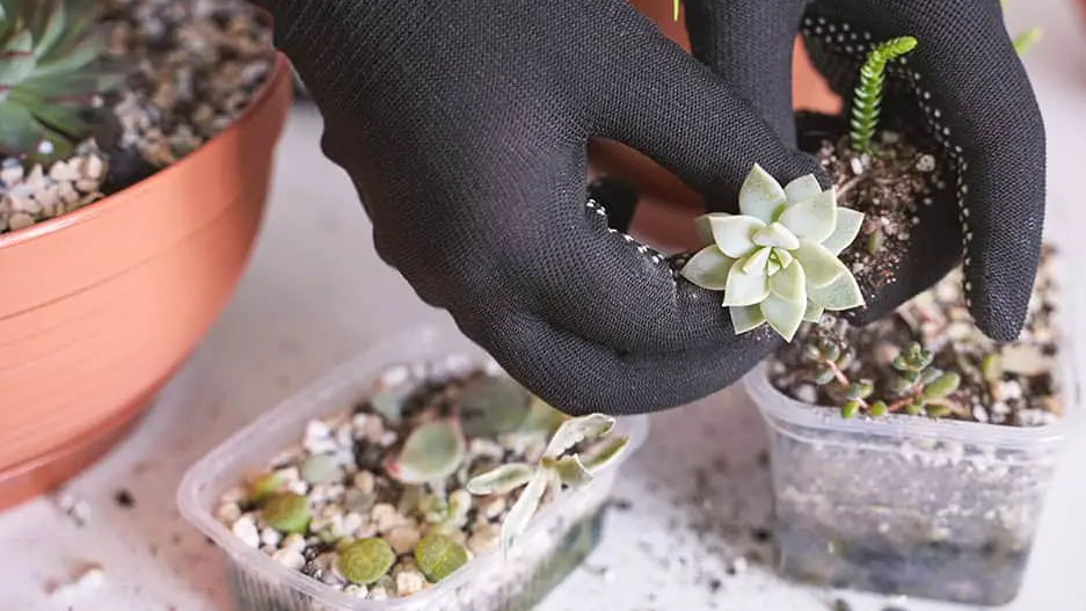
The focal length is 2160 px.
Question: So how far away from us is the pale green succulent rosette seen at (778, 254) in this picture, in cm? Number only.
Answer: 57.8

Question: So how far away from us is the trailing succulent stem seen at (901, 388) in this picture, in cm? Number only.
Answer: 63.3

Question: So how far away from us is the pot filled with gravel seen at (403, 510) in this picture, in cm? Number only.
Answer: 64.2

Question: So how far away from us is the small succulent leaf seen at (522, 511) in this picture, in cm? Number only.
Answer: 61.1

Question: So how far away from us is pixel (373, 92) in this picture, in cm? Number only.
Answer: 58.3

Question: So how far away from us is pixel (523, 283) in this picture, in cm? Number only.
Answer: 57.7

